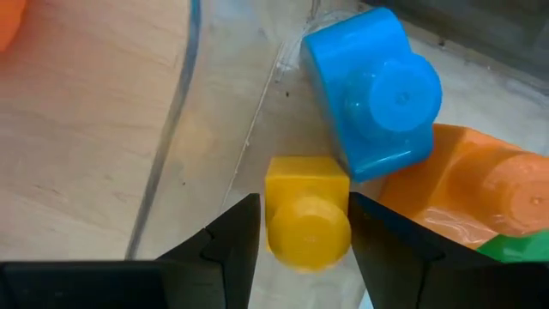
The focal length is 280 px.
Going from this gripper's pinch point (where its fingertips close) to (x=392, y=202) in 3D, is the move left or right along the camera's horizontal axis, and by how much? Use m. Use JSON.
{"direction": "right", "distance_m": 0.042}

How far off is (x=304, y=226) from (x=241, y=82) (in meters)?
0.081

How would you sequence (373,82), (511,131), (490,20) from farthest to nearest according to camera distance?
(511,131) > (490,20) > (373,82)

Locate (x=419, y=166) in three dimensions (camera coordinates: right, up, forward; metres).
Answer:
(0.058, -0.004, 0.110)

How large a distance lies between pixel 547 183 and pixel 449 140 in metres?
0.028

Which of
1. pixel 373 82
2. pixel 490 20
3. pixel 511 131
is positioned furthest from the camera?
pixel 511 131

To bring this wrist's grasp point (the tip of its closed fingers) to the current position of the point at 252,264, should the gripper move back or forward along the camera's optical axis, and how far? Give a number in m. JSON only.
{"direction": "back", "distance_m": 0.020}

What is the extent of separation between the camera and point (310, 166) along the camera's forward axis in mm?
113

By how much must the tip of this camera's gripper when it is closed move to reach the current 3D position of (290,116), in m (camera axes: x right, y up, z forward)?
(-0.003, 0.038, 0.028)

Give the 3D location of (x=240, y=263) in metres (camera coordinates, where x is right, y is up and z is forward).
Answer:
(-0.009, -0.028, 0.072)

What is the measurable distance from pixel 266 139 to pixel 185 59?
2.17 inches

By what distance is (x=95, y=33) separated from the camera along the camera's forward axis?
133mm

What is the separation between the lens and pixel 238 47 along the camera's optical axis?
13.2 centimetres

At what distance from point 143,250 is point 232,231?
0.109 m

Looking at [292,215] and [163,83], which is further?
[163,83]

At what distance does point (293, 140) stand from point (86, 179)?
113mm

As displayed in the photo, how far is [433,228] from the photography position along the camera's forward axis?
99 mm

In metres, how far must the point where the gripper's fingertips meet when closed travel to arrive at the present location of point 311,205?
0.025

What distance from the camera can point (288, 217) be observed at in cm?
8.4

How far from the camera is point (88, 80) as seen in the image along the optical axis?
13.7 cm

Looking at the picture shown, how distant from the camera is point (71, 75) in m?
0.137

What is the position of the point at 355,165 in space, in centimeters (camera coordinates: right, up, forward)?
(2.7, -0.3, 9.4)

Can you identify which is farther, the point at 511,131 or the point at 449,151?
the point at 511,131

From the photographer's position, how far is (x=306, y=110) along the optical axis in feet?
0.446

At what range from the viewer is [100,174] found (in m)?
0.146

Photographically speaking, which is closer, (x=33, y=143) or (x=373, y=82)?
(x=373, y=82)
